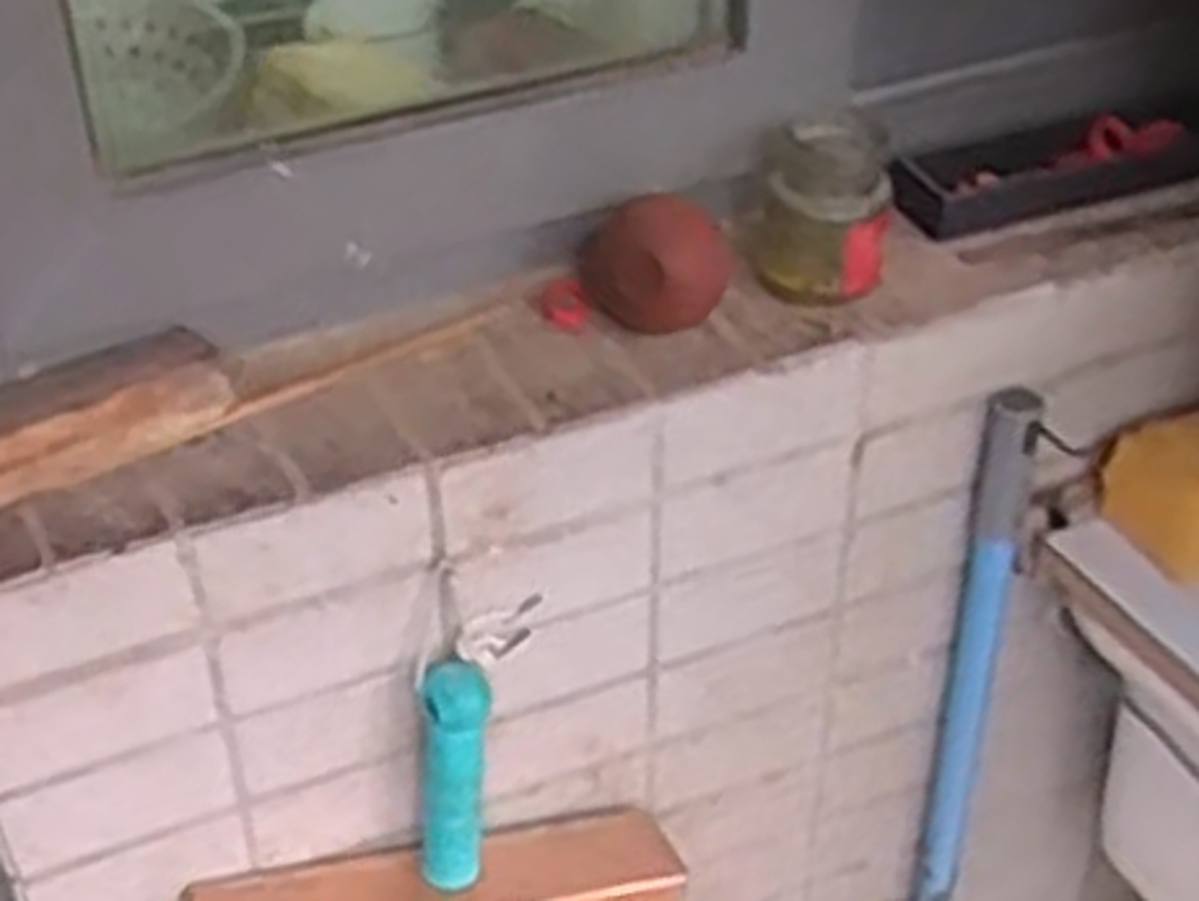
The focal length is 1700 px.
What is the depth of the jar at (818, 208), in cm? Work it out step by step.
Edge pixels: (818, 115), (818, 306)
True span ≈ 8.1 cm
Span in the image = 306 - 115 = 191 px
Distance from the camera = focal length × true span / span in the image = 1700 × 8.1 / 191 = 72.1 cm
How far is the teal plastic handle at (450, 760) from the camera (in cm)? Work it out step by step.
Edge pixels: (453, 656), (453, 895)
True span ≈ 10.3 cm
Span in the image = 895 - 656 = 239 px
Distance from the camera = focal length × true span / span in the image = 1700 × 10.3 / 239 = 73.3 cm
